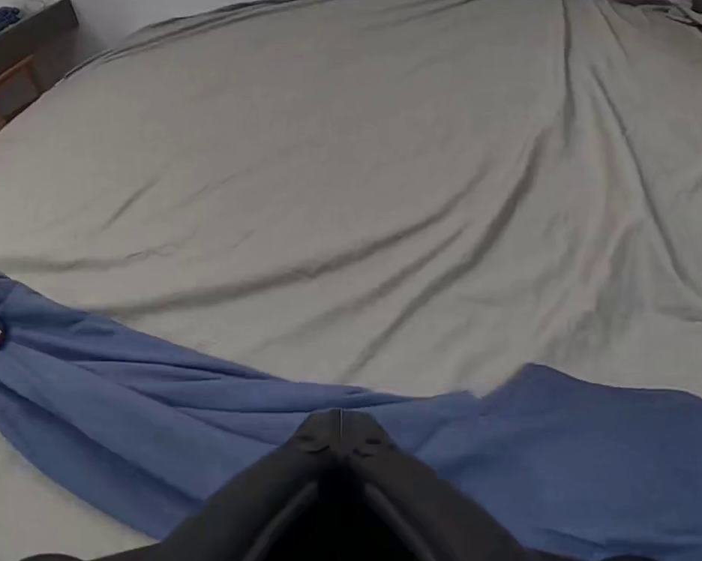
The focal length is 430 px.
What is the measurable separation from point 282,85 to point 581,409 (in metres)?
0.652

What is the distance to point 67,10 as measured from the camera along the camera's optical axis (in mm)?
1266

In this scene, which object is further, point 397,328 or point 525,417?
point 397,328

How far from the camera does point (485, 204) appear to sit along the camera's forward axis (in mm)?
402

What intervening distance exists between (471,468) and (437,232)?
218 millimetres

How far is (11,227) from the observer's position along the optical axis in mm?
520

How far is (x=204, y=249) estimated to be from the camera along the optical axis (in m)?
0.418

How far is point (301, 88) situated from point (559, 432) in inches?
24.57

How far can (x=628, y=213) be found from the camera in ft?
1.178

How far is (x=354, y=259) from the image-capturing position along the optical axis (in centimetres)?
38.2

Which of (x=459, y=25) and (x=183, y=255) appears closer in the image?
(x=183, y=255)

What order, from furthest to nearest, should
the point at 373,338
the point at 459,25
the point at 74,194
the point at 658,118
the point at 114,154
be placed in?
1. the point at 459,25
2. the point at 114,154
3. the point at 74,194
4. the point at 658,118
5. the point at 373,338

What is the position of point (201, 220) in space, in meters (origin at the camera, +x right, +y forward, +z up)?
(-0.167, 0.453, 0.065)

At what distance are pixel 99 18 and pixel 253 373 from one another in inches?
70.02

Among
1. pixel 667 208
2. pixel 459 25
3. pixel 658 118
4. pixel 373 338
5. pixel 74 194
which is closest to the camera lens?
pixel 373 338

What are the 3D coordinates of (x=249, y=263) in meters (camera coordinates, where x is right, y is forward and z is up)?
(-0.096, 0.395, 0.015)

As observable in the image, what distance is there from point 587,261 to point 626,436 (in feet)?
0.523

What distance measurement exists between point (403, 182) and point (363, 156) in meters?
0.074

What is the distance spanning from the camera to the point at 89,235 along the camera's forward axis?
46.6 cm

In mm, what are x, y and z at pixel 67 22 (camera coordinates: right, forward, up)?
(-1181, 1282, 1041)

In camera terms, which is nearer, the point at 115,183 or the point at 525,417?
the point at 525,417

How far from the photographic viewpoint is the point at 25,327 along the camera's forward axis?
35.2cm

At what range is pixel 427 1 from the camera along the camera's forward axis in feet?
3.132
